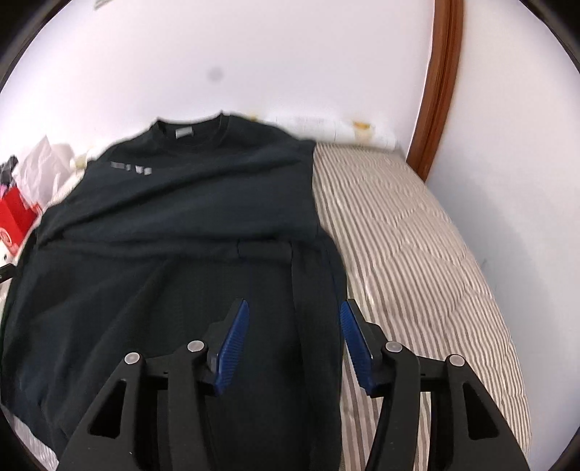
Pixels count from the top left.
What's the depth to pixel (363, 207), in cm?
Approximately 29.9 cm.
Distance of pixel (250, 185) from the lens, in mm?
Approximately 275 mm.
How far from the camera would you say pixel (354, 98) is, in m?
Approximately 0.398 m.
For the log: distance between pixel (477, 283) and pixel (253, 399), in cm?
Approximately 28.9 cm.
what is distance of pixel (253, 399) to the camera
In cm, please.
Approximately 11.8 cm.
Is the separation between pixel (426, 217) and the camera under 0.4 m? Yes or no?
Yes.
